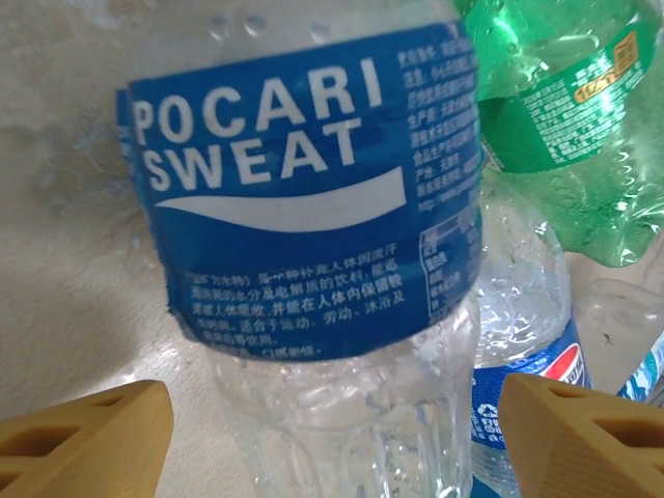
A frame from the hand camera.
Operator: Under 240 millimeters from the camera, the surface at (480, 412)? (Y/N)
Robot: Y
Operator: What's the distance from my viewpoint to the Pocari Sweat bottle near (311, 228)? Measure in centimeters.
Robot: Approx. 5.4 centimeters
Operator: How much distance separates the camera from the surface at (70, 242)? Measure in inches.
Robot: Approx. 3.5 inches
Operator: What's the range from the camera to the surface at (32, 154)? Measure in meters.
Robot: Approx. 0.081 meters
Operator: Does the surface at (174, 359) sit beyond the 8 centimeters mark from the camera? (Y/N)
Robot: Y
